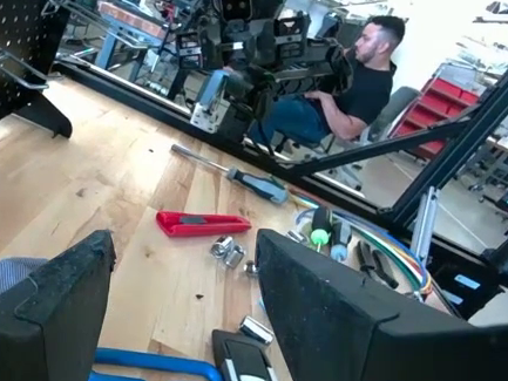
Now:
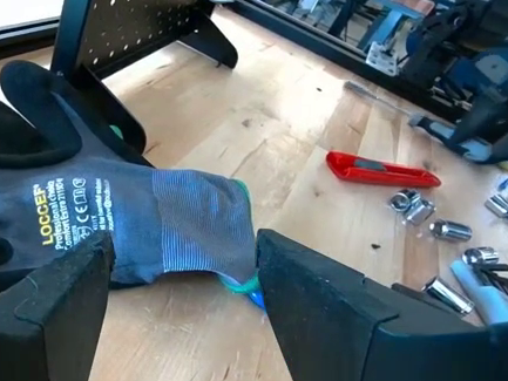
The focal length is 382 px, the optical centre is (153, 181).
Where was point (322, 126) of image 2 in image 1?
[153, 186]
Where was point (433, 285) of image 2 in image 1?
[244, 323]
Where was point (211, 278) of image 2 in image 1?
hidden
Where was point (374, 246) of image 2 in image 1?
[198, 296]
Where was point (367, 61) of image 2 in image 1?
[191, 121]
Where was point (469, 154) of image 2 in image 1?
[274, 198]
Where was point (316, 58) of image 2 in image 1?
[149, 120]
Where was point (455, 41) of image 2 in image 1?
[252, 103]
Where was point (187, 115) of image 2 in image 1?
[18, 192]
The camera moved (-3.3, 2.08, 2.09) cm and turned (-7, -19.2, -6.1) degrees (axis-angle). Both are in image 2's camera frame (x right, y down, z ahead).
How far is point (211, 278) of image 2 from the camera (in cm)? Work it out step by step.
Match in image 1: hidden, so can't triangulate
Depth ≈ 22.8 cm
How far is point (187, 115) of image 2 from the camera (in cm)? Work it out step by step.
Match in image 1: (18, 192)
Lens distortion: small
Without the rotation = (18, 192) rotated by (7, 19.2, 6.1) degrees = (153, 139)
Parallax in x = 153 − 187 = -34 px
Pixels from centre = 153 − 153 = 0 px
Depth = (focal length × move right − pixels from centre × move ahead) / parallax = (382 × (-3.3) − 0 × 2.09) / (-34) = (-1260.6 − 0) / (-34) = -1260.6 / (-34) = 37.1 cm
